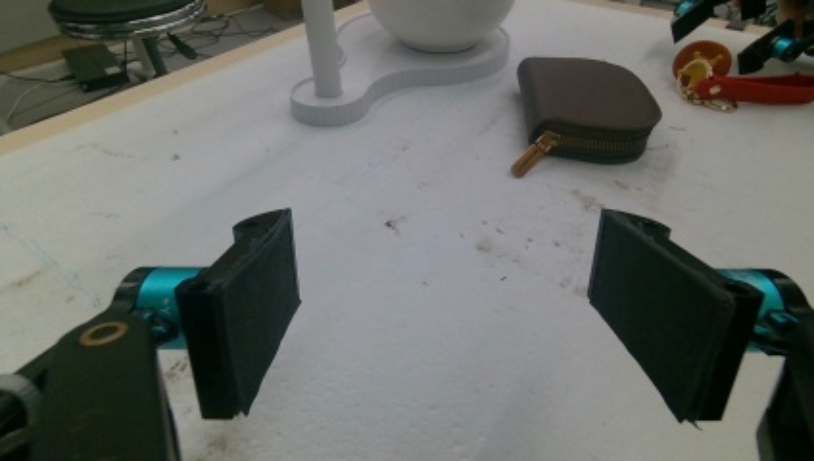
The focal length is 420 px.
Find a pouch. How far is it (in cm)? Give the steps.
Position in the image: (592, 110)
Edges: (525, 117), (661, 117)
Size in the image = 661 - 525 = 136 px
True size ≈ 8.5 cm
Distance = focal length * true size / size in the image = 420 * 8.5 / 136 = 26.2 cm
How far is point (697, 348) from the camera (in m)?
0.07
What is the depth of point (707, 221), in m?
0.23
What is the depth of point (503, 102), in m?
0.34
